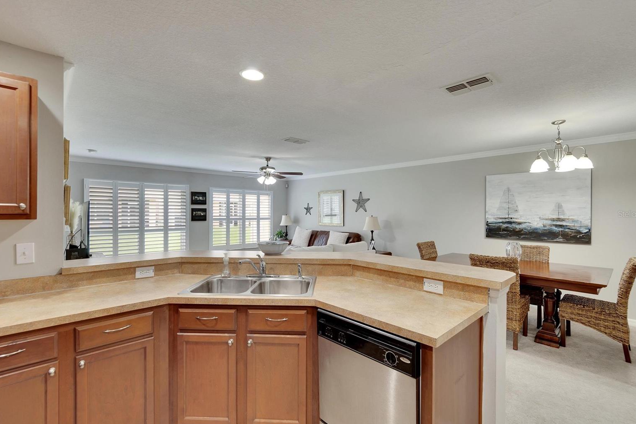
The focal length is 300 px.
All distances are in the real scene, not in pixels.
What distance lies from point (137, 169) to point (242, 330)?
5.78 metres

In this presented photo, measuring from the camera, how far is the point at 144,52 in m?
1.92

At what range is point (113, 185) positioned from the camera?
19.9ft

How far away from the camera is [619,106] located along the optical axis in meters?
2.73

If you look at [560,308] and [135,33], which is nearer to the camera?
[135,33]

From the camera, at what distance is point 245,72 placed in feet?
7.14

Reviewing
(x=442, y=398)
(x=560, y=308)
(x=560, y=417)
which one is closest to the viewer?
(x=442, y=398)

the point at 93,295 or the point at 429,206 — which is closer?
the point at 93,295

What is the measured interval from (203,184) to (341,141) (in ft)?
14.4

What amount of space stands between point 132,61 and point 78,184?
4875 mm

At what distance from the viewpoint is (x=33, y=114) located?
67.1 inches

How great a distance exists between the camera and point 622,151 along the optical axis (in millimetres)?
3730

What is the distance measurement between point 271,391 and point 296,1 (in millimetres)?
2164

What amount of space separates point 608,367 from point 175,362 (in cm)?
378

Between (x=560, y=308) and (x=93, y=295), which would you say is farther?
(x=560, y=308)

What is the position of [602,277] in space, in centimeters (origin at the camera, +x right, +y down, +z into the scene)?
(283, 65, 296)

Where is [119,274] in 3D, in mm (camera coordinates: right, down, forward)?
(-1495, 468, 2303)

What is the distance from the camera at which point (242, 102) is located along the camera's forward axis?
279 centimetres

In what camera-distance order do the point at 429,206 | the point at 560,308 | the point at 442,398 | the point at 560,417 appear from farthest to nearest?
the point at 429,206 → the point at 560,308 → the point at 560,417 → the point at 442,398

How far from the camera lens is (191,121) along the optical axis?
11.0 ft

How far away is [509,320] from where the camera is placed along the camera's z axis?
3.16 meters

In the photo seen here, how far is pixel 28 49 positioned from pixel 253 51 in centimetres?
141

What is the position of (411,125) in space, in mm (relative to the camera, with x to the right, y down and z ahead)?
(1061, -979, 3410)
